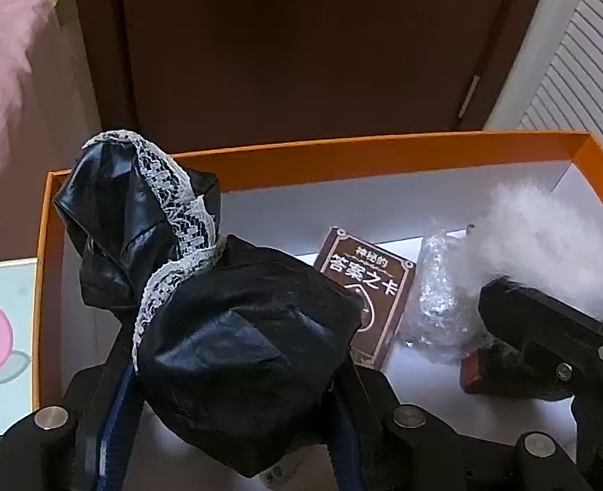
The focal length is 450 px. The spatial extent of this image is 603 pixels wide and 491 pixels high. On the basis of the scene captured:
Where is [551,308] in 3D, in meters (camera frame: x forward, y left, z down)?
(0.108, -0.068, 0.018)

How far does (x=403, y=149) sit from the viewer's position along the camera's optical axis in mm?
160

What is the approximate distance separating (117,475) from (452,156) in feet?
0.519

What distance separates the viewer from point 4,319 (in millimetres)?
157

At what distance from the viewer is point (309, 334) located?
0.293ft

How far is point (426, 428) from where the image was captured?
0.255 feet

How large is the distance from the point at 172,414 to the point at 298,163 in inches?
3.72

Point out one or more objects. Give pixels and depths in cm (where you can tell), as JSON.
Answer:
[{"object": "crinkled clear wrapper", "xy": [437, 297]}, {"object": "orange box", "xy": [303, 149], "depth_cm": 14.7}]

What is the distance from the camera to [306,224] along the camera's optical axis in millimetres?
177

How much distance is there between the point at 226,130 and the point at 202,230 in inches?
32.00

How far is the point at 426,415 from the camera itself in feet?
0.267

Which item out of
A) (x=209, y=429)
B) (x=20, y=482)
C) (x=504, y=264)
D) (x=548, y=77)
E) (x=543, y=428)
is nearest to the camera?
(x=20, y=482)

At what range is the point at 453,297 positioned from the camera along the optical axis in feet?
0.504

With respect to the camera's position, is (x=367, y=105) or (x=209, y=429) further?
(x=367, y=105)

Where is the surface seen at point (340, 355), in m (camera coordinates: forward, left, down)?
(0.092, -0.009, 0.023)

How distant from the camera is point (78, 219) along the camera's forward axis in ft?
0.279

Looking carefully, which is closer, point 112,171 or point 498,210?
point 112,171

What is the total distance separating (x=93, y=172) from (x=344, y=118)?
2.760 feet
